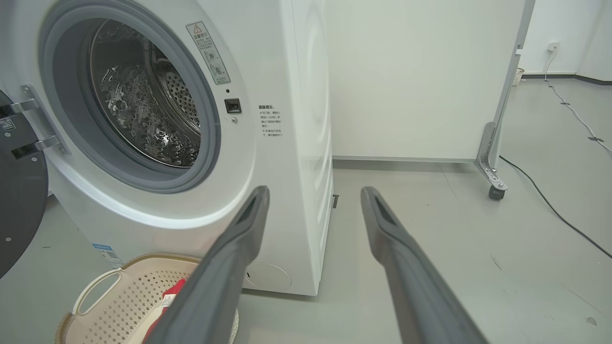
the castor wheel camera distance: 73.6 cm
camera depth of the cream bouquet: Can't see any cream bouquet
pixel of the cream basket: x=119, y=296
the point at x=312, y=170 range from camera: 42.8 cm
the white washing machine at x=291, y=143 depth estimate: 31.1 cm
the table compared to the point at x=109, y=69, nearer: Not in frame
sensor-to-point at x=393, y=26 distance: 69.8 cm
